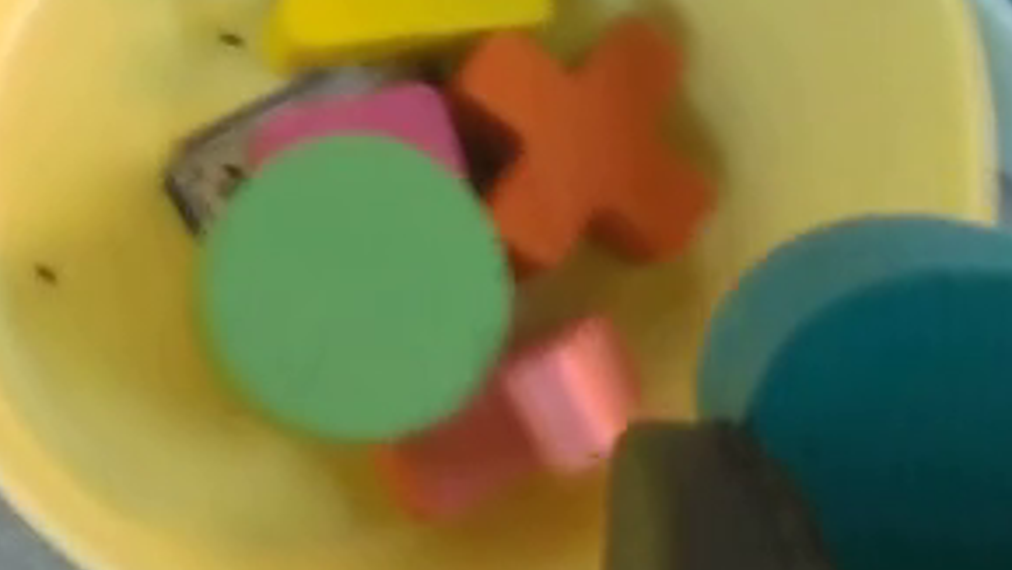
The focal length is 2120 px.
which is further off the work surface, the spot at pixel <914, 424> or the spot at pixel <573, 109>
The spot at pixel <914, 424> is higher.
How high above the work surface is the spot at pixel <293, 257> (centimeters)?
It's 2.0 cm up.
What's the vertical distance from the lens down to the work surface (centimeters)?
It's 24.3 cm up.
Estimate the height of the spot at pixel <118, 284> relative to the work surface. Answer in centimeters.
It's 0.0 cm up.
